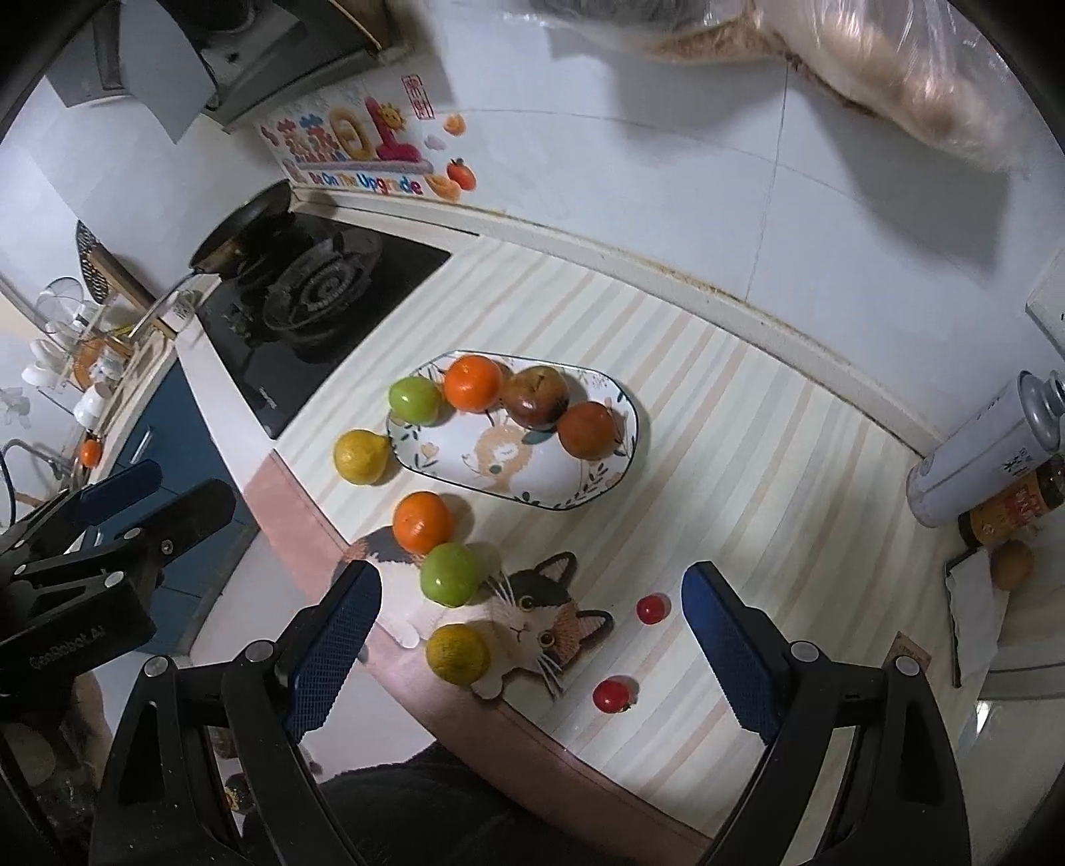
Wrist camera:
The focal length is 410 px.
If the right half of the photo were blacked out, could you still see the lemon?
yes
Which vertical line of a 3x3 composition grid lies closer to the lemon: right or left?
left
